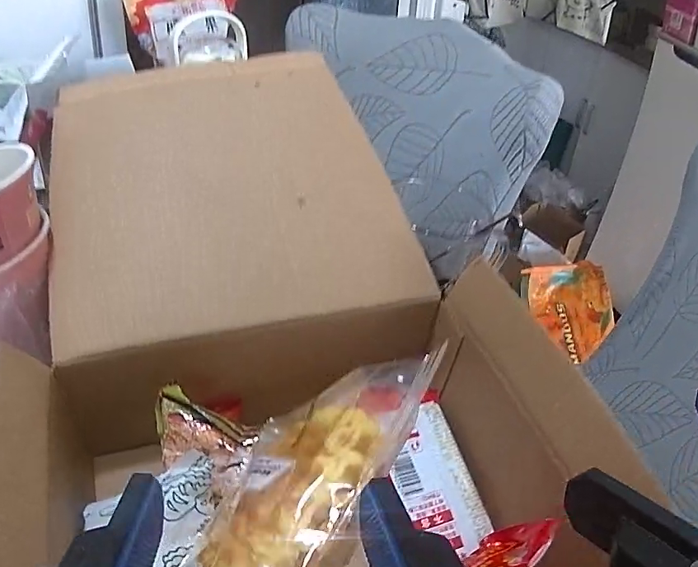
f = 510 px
- How far is pixel (671, 306) from me, looking through this camera?
- 53 cm, roughly.
- How far does the camera sit from the open cardboard box at (241, 208)?
- It's about 31 cm away.
- Which sits further from the lens, pixel (30, 230) or pixel (428, 6)?
- Probably pixel (428, 6).
